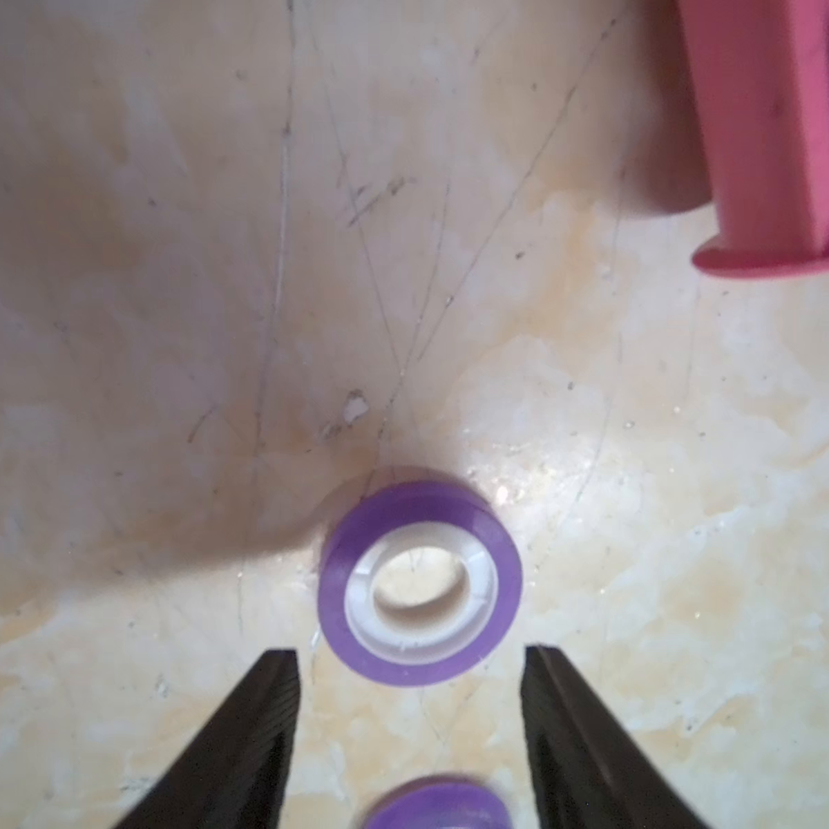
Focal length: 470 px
Is the purple tape roll at <422, 513>'s width under 12 centimetres? (Y/N)
Answer: Y
